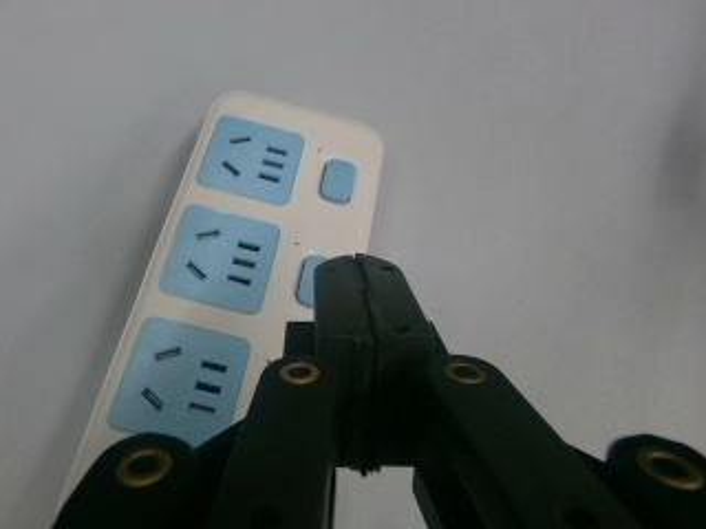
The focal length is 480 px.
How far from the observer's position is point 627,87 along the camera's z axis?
0.960ft

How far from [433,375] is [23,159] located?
0.195 metres

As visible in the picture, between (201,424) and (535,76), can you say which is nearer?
(201,424)

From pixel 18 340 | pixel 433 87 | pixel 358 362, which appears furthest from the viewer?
pixel 433 87

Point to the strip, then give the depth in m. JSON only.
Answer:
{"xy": [250, 274], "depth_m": 0.159}

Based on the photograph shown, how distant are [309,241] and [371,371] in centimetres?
9.6

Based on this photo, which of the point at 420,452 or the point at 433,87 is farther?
the point at 433,87

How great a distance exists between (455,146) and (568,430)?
0.449 ft

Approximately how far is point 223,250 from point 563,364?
0.481 feet

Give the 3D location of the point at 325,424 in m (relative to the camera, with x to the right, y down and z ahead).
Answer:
(-0.004, 0.020, 0.061)

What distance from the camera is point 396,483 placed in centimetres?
17.0

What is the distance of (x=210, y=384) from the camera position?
0.464 ft

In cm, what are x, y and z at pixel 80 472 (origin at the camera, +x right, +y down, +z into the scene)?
(-7.1, 5.4, 11.7)

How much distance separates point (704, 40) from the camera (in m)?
0.327

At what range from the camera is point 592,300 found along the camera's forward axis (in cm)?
22.4

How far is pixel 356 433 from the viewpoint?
8.0 centimetres

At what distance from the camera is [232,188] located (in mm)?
171

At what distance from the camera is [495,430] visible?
0.062 metres
